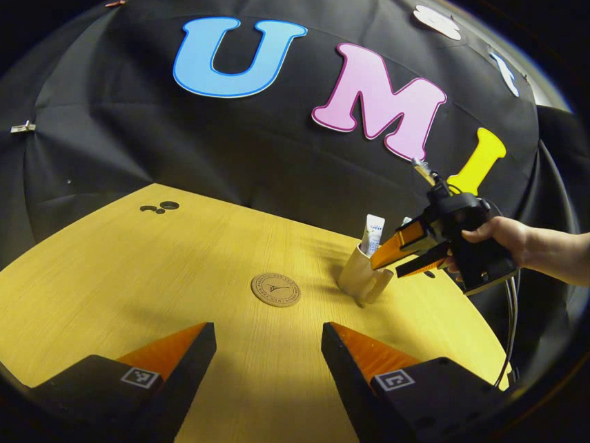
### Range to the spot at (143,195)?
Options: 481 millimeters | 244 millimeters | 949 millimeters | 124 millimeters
481 millimeters

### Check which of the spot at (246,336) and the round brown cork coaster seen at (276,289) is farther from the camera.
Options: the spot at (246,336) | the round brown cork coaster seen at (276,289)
the round brown cork coaster seen at (276,289)

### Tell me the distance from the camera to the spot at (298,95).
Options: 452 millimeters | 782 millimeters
452 millimeters

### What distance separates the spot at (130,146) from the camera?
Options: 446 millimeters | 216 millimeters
446 millimeters

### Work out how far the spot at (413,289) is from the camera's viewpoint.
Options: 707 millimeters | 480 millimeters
480 millimeters

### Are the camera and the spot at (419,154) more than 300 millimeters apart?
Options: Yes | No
Yes

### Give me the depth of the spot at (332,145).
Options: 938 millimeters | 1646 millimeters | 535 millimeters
535 millimeters

